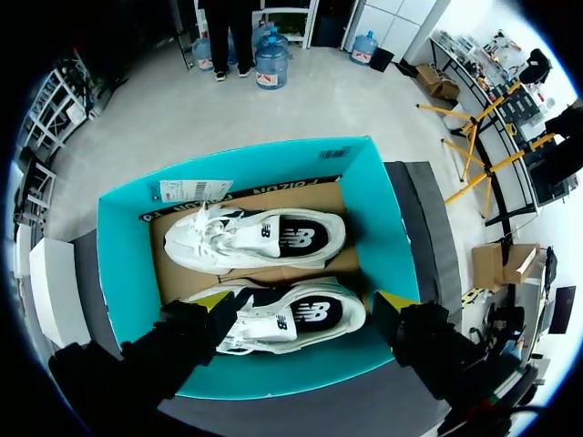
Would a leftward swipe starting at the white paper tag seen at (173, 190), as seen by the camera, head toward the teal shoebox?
no
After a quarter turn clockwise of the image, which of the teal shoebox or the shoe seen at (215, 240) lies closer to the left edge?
the shoe
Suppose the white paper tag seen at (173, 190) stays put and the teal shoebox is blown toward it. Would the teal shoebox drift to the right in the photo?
no
